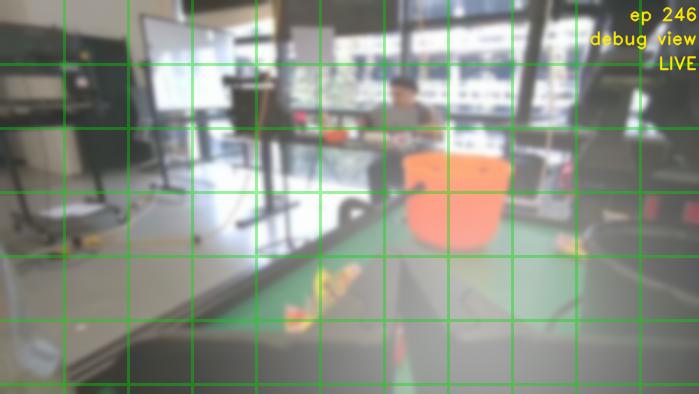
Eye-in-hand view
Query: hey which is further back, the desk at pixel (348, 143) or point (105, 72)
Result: Point (105, 72) is further.
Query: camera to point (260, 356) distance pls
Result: I'd say 0.1 ft.
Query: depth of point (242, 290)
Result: I'd estimate 1.4 ft.
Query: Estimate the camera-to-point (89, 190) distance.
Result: Roughly 11.3 ft.
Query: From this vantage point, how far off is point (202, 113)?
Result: That's 11.9 ft.
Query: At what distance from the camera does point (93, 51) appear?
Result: The depth is 12.3 ft.
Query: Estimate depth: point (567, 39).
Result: That's 8.6 ft.
